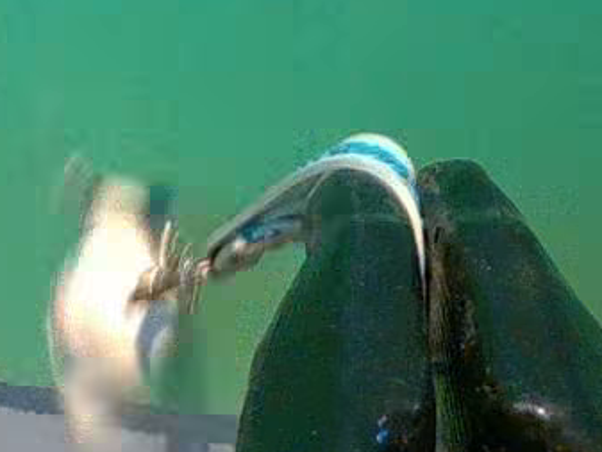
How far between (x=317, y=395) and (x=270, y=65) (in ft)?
0.473

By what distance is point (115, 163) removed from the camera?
21.3 centimetres

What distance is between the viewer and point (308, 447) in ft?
0.192

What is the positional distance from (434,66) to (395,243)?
130mm

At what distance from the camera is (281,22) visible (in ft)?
0.609

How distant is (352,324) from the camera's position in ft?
0.212

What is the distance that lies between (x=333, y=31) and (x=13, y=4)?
0.271 ft

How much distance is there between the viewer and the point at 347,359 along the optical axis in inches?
2.44

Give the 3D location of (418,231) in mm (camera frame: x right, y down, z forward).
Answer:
(13, 1, 82)

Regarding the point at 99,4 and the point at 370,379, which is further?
the point at 99,4

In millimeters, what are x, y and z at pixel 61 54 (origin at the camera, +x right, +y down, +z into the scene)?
(-64, -46, 194)

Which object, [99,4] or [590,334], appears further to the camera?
[99,4]

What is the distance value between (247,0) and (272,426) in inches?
5.58

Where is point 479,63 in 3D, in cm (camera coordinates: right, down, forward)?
(4.9, -4.4, 19.2)

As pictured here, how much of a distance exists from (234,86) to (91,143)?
4.6 cm

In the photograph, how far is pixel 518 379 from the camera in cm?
6.2

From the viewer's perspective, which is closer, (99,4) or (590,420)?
(590,420)

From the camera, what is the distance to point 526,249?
0.241 ft

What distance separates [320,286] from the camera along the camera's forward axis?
2.76 inches

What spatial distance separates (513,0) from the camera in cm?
18.0

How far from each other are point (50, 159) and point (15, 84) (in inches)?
0.97
